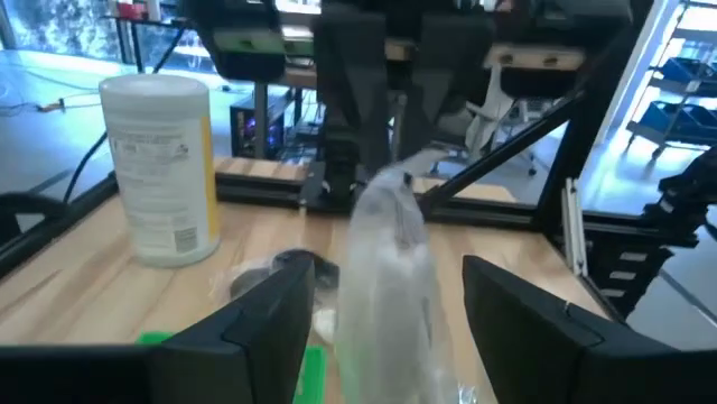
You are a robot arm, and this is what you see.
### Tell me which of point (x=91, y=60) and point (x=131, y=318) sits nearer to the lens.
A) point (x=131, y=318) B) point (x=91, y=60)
A)

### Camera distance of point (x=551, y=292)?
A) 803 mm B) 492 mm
B)

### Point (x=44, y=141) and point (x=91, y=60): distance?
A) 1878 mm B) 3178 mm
A)

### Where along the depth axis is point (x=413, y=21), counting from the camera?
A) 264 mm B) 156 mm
B)

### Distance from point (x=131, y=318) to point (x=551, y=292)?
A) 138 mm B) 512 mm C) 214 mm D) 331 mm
B)

